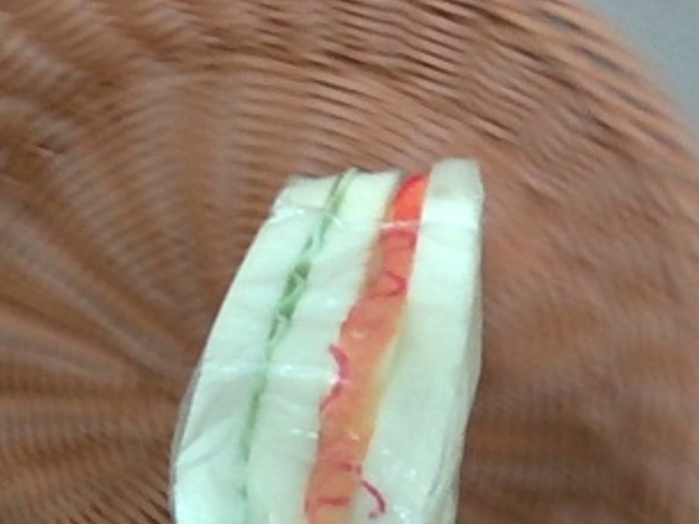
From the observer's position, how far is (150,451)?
297 millimetres

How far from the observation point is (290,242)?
0.171 metres

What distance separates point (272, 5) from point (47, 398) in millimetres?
148

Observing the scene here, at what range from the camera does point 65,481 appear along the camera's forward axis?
0.300 m

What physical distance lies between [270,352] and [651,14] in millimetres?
188

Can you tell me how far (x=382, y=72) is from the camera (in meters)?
0.277

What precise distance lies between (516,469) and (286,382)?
15.4 cm

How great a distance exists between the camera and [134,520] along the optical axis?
29.8 cm

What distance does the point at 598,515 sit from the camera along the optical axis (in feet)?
0.884

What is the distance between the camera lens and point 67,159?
0.296 metres

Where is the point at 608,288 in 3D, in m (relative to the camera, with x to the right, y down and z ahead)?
(0.077, 0.008, 0.265)

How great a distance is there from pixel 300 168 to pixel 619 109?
0.099 metres

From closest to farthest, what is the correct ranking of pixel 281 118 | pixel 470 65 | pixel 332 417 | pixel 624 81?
1. pixel 332 417
2. pixel 624 81
3. pixel 470 65
4. pixel 281 118

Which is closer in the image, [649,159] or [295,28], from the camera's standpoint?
[649,159]

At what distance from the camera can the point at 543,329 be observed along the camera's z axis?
0.280m

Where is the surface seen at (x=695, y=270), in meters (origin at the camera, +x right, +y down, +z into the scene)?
(0.092, 0.002, 0.236)

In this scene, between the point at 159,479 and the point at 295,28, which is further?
the point at 159,479

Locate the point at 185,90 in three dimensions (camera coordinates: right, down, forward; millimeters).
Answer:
(-52, -54, 288)

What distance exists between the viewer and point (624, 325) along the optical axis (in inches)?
10.34

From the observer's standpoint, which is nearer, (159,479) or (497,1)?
(497,1)

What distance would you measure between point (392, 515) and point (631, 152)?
13.7 cm

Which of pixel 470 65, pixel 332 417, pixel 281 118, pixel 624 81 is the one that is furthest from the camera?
pixel 281 118

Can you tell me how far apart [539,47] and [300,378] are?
5.07 inches
